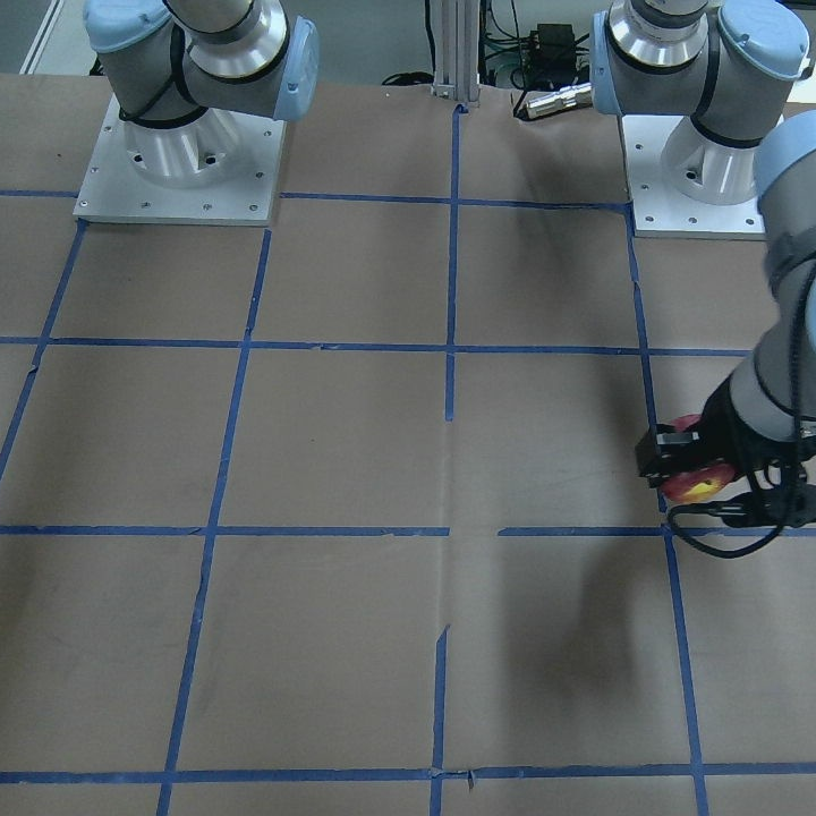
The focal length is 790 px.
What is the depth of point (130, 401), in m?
0.91
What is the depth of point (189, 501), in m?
0.86
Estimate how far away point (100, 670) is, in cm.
76.8
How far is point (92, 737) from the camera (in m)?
0.73
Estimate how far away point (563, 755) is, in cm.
74.6
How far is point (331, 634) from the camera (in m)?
0.80
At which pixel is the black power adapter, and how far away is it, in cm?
(551, 44), 223.3 cm
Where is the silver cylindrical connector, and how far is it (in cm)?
(567, 98), 117.9 cm
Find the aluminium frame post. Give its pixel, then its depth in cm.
(456, 22), 108.6 cm
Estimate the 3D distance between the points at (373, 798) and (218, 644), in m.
0.21
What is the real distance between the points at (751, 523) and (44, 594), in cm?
74.6
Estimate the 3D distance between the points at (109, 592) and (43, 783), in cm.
17.7
